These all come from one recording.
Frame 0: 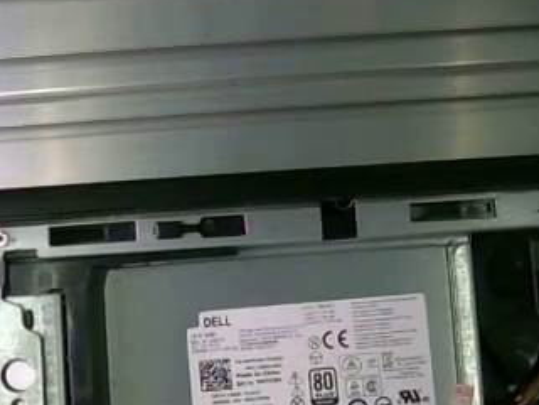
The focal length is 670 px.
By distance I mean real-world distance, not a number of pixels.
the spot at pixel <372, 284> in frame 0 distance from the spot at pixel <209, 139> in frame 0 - 0.19 m
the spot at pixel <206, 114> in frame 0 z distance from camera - 0.39 m
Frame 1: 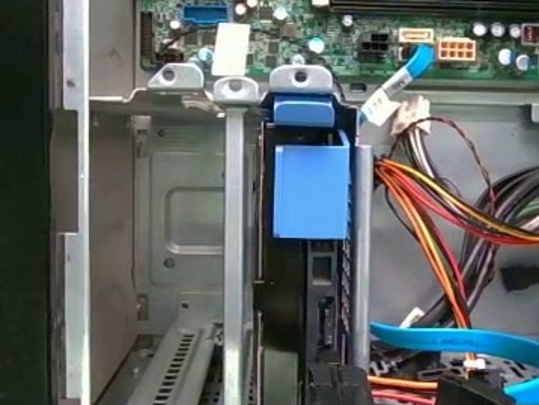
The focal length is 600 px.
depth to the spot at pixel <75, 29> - 0.15 m
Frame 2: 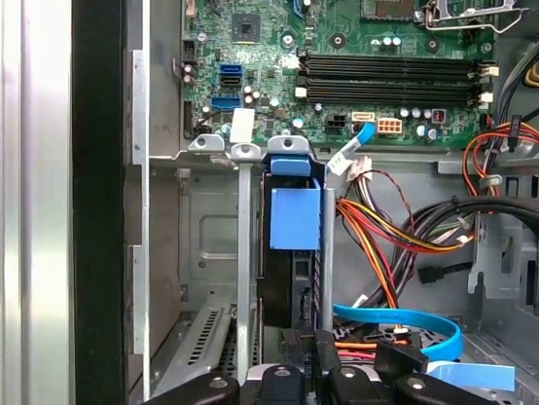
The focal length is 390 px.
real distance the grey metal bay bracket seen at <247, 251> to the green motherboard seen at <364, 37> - 0.22 m
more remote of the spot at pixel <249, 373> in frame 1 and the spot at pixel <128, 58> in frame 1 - the spot at pixel <128, 58> in frame 1
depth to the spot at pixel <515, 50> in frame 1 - 0.30 m
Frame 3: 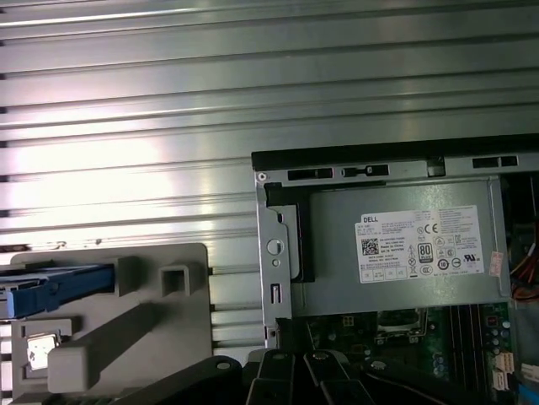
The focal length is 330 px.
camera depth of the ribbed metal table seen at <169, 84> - 0.38 m
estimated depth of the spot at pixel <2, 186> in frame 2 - 0.33 m
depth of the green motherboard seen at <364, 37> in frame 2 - 0.30 m
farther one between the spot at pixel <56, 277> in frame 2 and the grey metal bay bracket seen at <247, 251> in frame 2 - the spot at pixel <56, 277> in frame 2
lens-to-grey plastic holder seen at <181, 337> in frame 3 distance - 0.36 m
